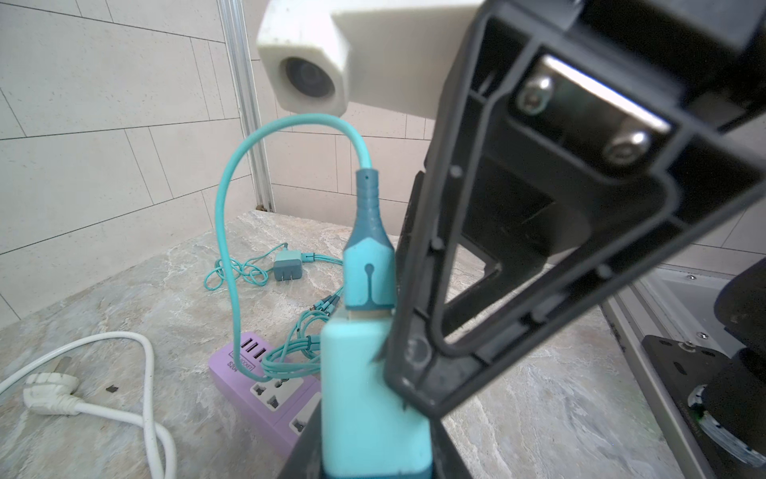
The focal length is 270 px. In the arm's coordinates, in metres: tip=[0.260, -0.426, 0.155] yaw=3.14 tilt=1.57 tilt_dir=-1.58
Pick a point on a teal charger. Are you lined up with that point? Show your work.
Teal charger: pixel (364, 394)
Going straight down, the gripper lands at: (367, 409)
Gap right in the image ≈ -0.001 m
Gap up in the image ≈ -0.016 m (measured in the arm's xy plane; from this camera angle, the point appears above the landing spot)
Image right, in the arm's axes = (cos(yaw), sin(yaw)) = (cos(3.14), sin(3.14)) = (-1.000, 0.002)
Image up, in the arm's axes = (-sin(yaw), cos(yaw)) = (-0.002, -1.000)
Move = gap right × image right + gap up × image up = -0.001 × (-1.000, 0.002) + (-0.016) × (-0.002, -1.000) = (0.001, 0.016) m
Target = tip + move = (0.260, -0.426) + (0.001, 0.016) = (0.261, -0.410) m
Distance to move = √(0.001² + 0.016²) = 0.016 m
Lined up (within 0.02 m)? 0.016 < 0.02, so yes
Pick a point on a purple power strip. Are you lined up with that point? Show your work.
Purple power strip: pixel (256, 382)
Going straight down, the gripper lands at: (367, 409)
Gap right in the image ≈ -0.101 m
Gap up in the image ≈ 0.105 m
Image right, in the arm's axes = (cos(yaw), sin(yaw)) = (cos(3.14), sin(3.14)) = (-1.000, 0.002)
Image up, in the arm's axes = (-sin(yaw), cos(yaw)) = (-0.002, -1.000)
Move = gap right × image right + gap up × image up = -0.101 × (-1.000, 0.002) + 0.105 × (-0.002, -1.000) = (0.101, -0.105) m
Target = tip + move = (0.260, -0.426) + (0.101, -0.105) = (0.361, -0.531) m
Distance to move = √(0.101² + (-0.105)²) = 0.146 m
Lined up (within 0.02 m)? 0.146 ≥ 0.02, so no
